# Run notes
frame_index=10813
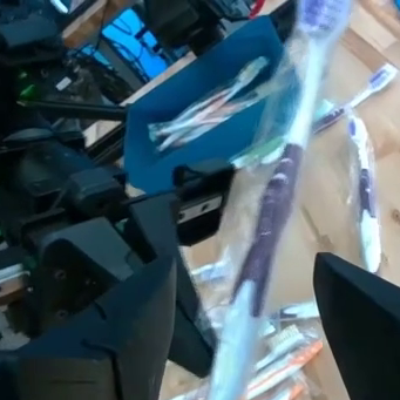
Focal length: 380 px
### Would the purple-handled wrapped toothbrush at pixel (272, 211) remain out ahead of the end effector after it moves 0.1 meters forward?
No.

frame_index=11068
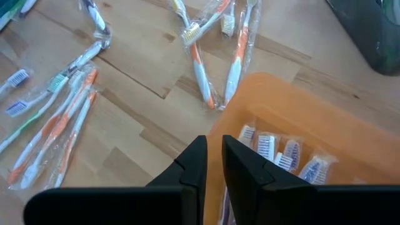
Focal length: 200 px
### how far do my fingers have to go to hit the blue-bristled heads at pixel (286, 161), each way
0.072 meters to the right, then 0.057 meters down, then 0.068 meters forward.

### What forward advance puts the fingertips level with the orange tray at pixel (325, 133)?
0.102 meters.

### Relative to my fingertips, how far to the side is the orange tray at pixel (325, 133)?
0.127 meters to the right.

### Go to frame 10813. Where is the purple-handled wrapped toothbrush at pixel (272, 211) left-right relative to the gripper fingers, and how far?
0.011 meters to the right.

